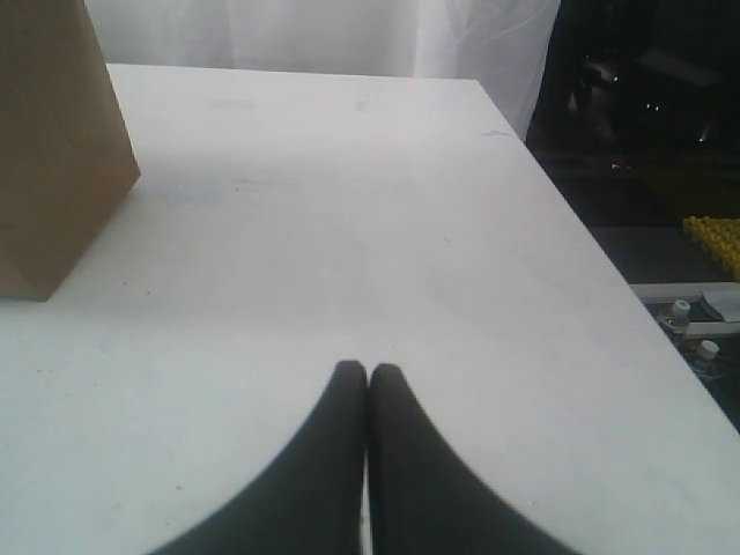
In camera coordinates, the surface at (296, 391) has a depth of 12 inches.
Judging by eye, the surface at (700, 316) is 51 inches from the camera.
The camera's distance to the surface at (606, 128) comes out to 88 inches.
